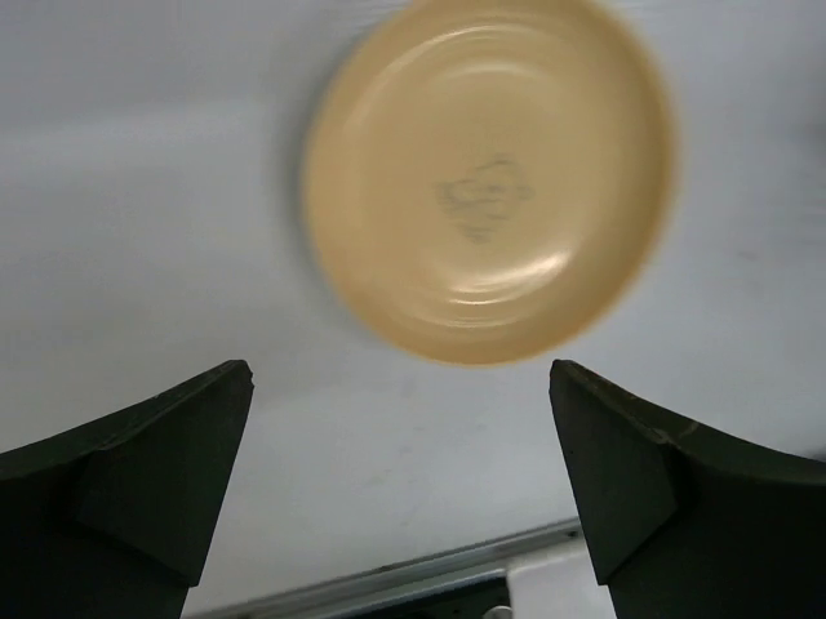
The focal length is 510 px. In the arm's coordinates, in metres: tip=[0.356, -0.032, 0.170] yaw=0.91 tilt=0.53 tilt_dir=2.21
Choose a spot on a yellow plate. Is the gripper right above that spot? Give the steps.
Yellow plate: at (488, 157)
Spot straight below the gripper: (366, 255)
Gap right in the picture ≈ 0.067 m
Gap up in the picture ≈ 0.049 m
Picture right, in the arm's axes = (cos(yaw), sin(yaw)) = (cos(0.91), sin(0.91)) = (0.614, 0.790)
Picture up, in the arm's axes = (-sin(yaw), cos(yaw)) = (-0.790, 0.614)
Move = gap right · picture right + gap up · picture up = 0.067 · (0.614, 0.790) + 0.049 · (-0.790, 0.614) = (0.002, 0.083) m
Target = tip + move = (0.356, -0.032) + (0.002, 0.083) = (0.358, 0.051) m
Length of the move = √(0.002² + 0.083²) = 0.083 m
Lined up (within 0.02 m)? 0.083 ≥ 0.02, so no
